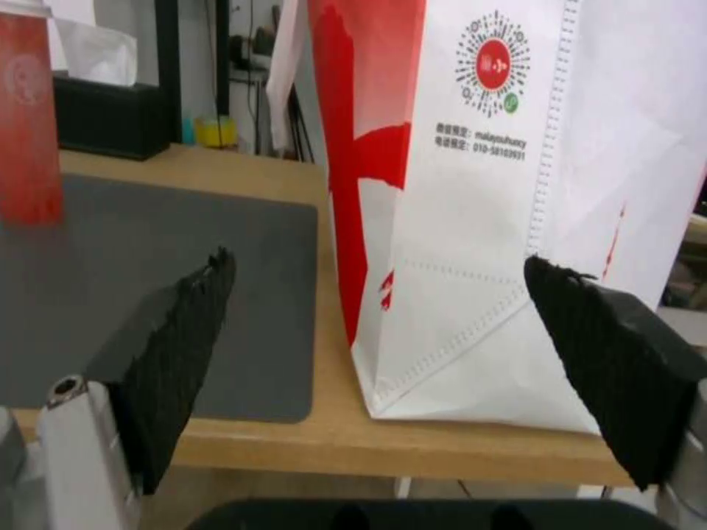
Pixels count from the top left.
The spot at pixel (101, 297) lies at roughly 35.2 cm from the camera.
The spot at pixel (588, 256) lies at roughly 23.1 cm from the camera.
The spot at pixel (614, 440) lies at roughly 9.0 cm from the camera.
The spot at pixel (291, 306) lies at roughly 37.2 cm from the camera.
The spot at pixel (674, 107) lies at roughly 20.7 cm from the camera.
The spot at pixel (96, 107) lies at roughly 64.6 cm from the camera.
